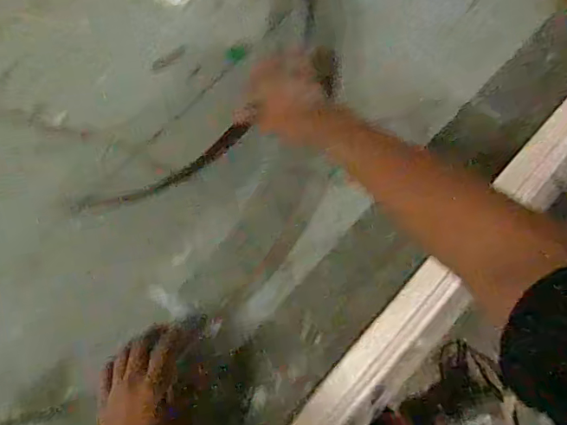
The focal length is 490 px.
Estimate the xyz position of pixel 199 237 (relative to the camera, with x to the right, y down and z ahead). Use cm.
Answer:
(-10.9, 3.2, 62.8)

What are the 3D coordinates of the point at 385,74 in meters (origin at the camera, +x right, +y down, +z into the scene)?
(0.141, -0.192, 0.693)

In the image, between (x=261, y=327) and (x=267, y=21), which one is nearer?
(x=261, y=327)

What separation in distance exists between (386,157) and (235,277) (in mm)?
242

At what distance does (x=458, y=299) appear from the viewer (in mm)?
585

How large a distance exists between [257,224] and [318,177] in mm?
97

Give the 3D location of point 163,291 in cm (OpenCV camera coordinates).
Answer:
(-15.3, 9.9, 61.1)

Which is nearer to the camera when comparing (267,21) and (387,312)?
(387,312)

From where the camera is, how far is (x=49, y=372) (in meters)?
0.577

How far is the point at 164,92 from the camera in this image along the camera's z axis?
2.210ft

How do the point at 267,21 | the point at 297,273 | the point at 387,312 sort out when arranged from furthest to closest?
the point at 267,21 > the point at 297,273 > the point at 387,312

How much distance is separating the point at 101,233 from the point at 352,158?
0.340 metres

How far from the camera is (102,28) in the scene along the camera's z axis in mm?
722

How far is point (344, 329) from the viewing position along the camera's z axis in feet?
1.957

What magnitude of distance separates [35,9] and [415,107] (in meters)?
0.571

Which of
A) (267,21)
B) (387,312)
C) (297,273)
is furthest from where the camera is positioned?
(267,21)

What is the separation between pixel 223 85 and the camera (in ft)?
2.185

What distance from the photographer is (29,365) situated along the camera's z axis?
57.6cm

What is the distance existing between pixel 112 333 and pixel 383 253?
0.350 meters

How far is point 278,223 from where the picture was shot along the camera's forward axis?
62.5cm

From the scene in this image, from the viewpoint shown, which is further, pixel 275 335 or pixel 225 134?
pixel 225 134

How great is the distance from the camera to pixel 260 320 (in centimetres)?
59.0

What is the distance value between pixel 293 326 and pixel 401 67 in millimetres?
382
